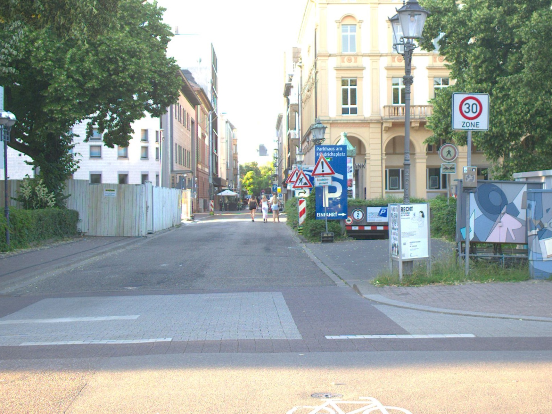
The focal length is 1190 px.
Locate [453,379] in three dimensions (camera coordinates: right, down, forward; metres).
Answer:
(1.31, 1.26, 8.78)

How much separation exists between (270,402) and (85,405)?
1.23m

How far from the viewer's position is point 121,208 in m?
45.6

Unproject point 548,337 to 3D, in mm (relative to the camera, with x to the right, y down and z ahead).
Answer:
(2645, 1257, 11572)

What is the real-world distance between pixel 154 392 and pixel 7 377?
1407 mm

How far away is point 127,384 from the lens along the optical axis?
8.71 meters

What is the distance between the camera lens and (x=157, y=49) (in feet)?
138

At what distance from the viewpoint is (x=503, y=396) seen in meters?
8.11

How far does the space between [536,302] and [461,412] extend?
7896 mm

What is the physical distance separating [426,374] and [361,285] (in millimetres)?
10079

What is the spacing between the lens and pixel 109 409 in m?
7.72

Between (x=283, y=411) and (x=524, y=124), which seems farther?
(x=524, y=124)

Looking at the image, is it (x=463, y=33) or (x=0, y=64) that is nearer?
(x=0, y=64)

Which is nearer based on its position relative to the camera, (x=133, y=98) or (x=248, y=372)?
(x=248, y=372)

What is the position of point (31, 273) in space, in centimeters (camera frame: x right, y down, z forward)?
(-471, 126, 2294)

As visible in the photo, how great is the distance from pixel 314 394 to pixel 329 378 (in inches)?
28.4

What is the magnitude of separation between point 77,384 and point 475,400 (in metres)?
2.92

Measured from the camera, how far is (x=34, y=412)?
757 cm

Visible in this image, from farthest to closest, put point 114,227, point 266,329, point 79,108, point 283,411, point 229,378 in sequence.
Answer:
1. point 114,227
2. point 79,108
3. point 266,329
4. point 229,378
5. point 283,411

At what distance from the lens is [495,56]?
5180cm

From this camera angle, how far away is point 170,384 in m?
8.62

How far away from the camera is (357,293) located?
56.9 ft

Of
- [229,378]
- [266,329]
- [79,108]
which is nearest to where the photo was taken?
[229,378]
